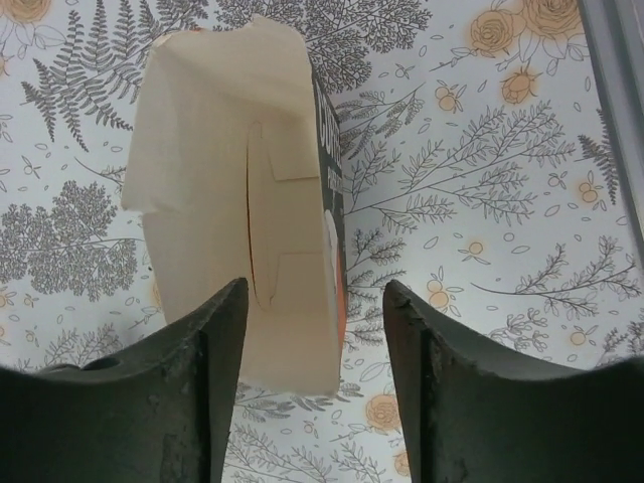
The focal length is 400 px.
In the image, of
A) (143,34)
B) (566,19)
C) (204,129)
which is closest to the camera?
(204,129)

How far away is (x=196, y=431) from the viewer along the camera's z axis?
88 mm

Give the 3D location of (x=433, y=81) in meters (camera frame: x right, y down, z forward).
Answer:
(0.074, -0.107, 0.258)

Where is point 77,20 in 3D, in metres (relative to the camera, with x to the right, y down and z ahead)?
(-0.175, -0.160, 0.281)

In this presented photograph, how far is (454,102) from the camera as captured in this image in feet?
0.85

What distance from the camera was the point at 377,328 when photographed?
0.27 metres

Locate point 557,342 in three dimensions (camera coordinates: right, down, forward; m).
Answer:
(0.159, 0.067, 0.261)

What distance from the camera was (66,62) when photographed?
284mm

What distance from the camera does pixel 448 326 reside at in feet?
0.33

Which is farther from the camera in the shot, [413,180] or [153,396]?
[413,180]

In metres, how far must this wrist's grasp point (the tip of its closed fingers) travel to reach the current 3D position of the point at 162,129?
0.09

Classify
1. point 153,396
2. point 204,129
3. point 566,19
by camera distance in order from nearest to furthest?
point 153,396, point 204,129, point 566,19

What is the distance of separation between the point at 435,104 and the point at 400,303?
184 mm

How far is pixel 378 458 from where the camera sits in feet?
0.92

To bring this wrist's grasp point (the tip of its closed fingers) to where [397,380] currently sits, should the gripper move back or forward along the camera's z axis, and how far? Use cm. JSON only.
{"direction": "back", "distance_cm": 2.3}

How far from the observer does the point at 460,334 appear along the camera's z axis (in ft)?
0.31

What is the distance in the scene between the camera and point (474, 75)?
256mm

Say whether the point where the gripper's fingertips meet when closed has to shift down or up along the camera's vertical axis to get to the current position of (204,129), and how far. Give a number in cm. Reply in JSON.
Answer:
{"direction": "up", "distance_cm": 7.0}

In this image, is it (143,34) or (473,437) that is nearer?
(473,437)

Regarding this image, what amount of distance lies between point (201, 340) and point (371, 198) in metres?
0.19

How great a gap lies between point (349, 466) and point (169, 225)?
0.731 ft

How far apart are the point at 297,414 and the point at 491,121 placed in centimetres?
24.2

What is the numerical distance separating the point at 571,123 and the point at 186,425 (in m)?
0.28

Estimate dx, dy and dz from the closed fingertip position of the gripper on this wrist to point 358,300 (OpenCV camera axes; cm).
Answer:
(2.9, 2.2, 12.4)

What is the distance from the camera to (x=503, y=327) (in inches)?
10.39

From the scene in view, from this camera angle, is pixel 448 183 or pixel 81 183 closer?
pixel 448 183

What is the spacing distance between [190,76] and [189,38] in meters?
0.02
